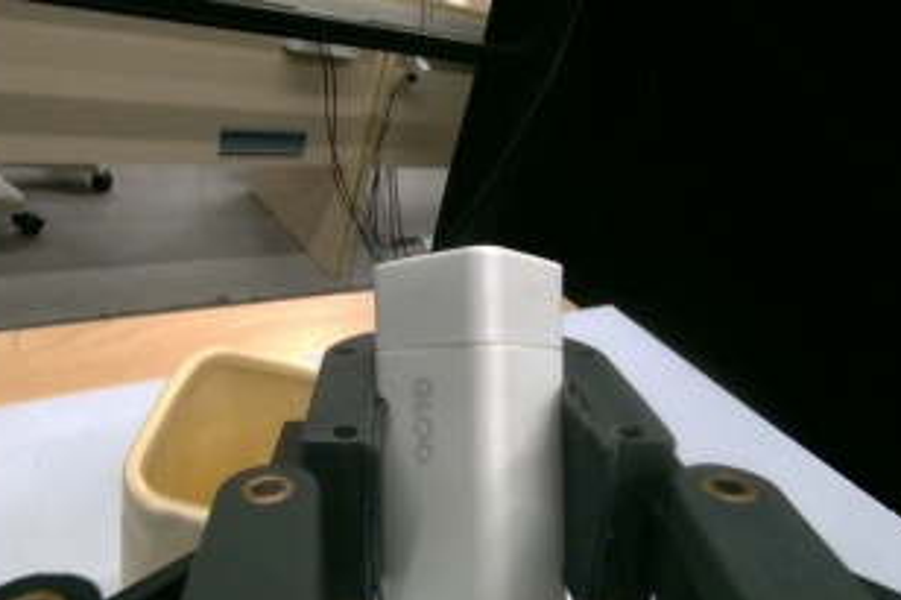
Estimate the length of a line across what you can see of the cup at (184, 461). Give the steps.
Real size ≈ 8.4 cm
Endpoints: (120, 543), (273, 351)
Size in pixels = √((273 − 120)² + (543 − 351)²) = 246 px
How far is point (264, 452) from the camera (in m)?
0.254
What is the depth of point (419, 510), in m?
0.085
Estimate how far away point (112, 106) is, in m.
1.238
